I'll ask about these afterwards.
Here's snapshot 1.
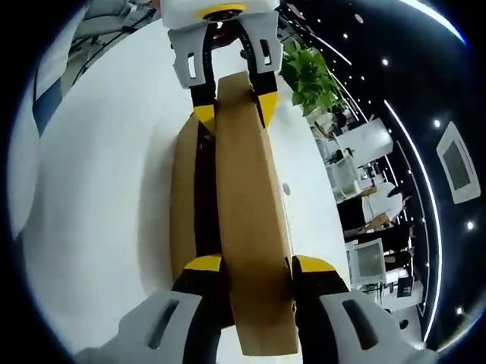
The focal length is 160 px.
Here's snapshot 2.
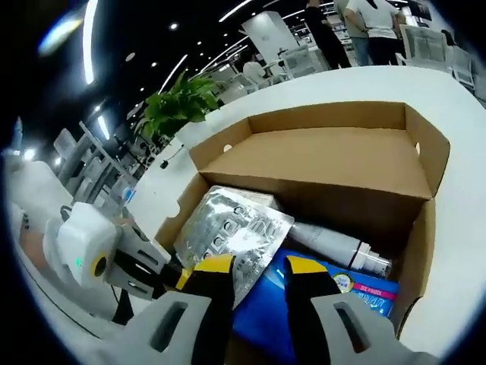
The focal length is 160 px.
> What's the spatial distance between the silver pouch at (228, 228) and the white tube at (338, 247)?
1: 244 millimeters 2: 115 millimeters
2
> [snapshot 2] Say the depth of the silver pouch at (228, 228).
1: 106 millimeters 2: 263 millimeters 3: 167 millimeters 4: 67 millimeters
3
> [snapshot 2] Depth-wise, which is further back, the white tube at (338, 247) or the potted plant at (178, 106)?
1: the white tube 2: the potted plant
2
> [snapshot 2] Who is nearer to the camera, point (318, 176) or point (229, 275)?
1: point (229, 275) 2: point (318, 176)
1
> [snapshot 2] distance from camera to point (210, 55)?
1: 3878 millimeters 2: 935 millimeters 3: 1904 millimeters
1
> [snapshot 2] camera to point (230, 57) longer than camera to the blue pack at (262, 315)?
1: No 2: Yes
2
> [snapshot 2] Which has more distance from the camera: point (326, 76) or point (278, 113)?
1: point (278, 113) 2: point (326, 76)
2
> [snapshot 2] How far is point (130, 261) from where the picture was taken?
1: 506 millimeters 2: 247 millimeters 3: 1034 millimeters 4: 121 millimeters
4
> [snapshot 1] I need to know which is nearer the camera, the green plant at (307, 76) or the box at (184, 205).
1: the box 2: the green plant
1
